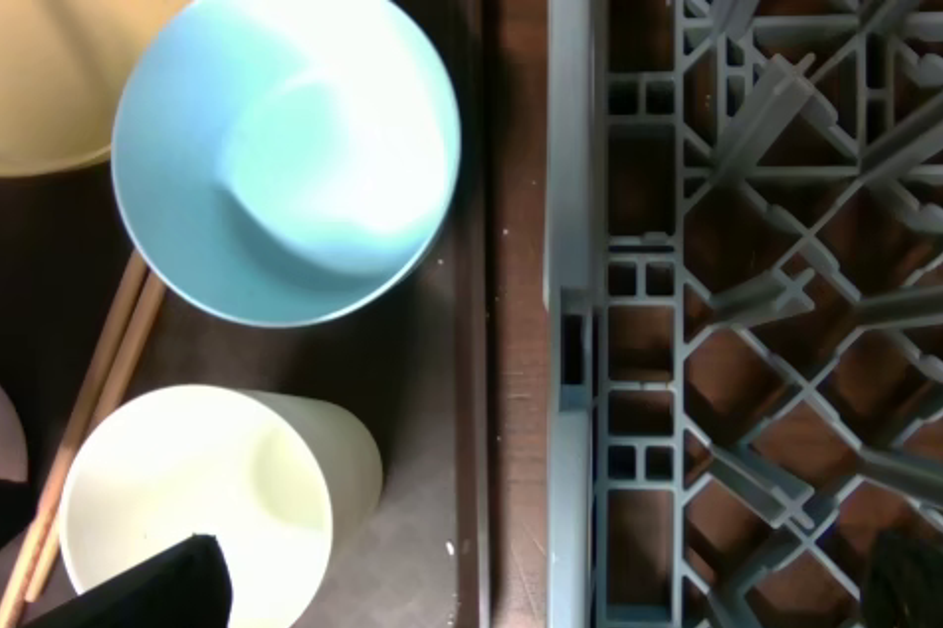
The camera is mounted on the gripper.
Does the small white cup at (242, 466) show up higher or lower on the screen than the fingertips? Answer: higher
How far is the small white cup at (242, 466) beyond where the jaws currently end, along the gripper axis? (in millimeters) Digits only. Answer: 133
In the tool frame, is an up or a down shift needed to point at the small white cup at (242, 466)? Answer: down
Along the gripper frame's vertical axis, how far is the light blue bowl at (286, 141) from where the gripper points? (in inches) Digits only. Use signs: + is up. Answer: 1.7
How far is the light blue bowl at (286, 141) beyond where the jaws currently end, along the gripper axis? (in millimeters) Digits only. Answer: 191
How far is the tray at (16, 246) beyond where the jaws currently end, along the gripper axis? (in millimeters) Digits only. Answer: 187
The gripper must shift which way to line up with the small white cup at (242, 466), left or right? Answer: left
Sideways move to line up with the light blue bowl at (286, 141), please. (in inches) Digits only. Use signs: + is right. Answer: -3.9
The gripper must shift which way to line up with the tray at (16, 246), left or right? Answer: left
